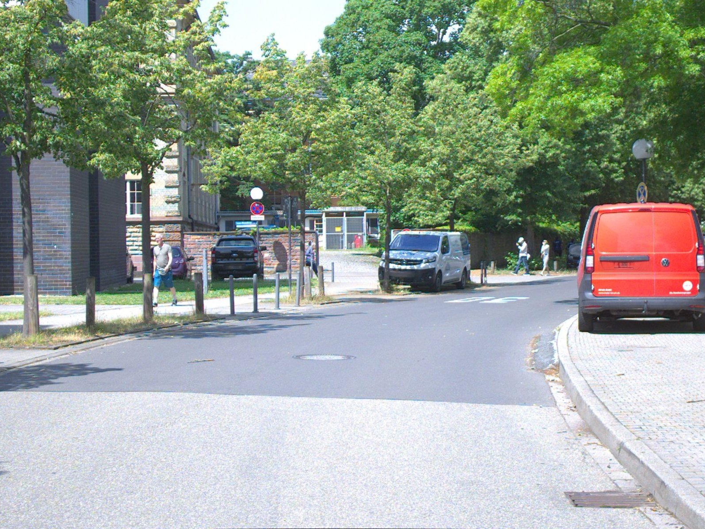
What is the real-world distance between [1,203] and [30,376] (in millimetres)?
23958

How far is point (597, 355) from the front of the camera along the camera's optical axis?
16990 mm

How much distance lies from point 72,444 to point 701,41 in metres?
22.8

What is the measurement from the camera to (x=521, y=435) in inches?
457

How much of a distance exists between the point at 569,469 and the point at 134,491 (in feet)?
9.51

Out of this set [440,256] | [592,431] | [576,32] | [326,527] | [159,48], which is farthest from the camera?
[440,256]

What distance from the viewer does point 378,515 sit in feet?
27.4

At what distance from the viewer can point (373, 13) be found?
261 ft

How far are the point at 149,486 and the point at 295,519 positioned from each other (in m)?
1.42

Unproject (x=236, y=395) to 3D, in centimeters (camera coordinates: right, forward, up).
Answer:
(-111, 1456, -125)

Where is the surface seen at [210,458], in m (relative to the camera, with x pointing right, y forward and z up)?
(-0.98, 10.45, -1.33)

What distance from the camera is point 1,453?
1081 cm

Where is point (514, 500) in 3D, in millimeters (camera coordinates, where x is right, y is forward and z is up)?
(951, 8892, -1375)

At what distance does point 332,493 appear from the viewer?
29.5 feet

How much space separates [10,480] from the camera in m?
9.51

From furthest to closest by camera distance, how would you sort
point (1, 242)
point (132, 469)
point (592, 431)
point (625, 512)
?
point (1, 242) → point (592, 431) → point (132, 469) → point (625, 512)

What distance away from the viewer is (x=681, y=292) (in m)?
20.4

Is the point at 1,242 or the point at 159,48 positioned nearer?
the point at 159,48

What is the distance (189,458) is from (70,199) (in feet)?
102

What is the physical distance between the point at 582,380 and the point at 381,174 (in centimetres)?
2910

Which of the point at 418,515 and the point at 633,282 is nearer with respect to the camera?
the point at 418,515

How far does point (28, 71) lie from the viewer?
2115cm

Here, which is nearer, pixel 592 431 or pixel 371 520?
pixel 371 520
